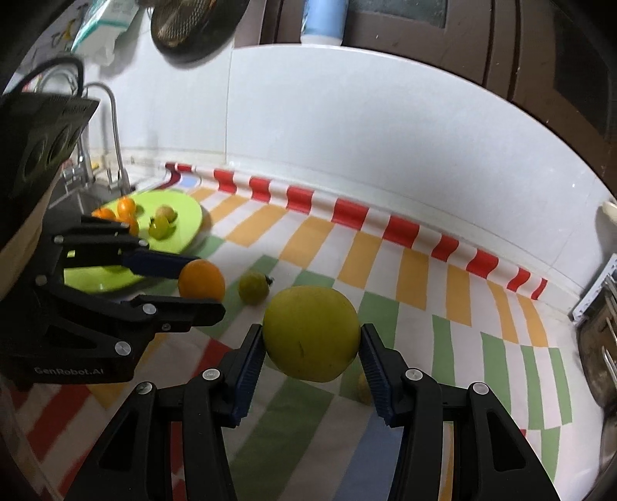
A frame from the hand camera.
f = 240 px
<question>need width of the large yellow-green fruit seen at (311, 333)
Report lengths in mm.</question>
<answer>45</answer>
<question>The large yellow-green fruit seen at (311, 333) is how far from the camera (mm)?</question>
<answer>96</answer>
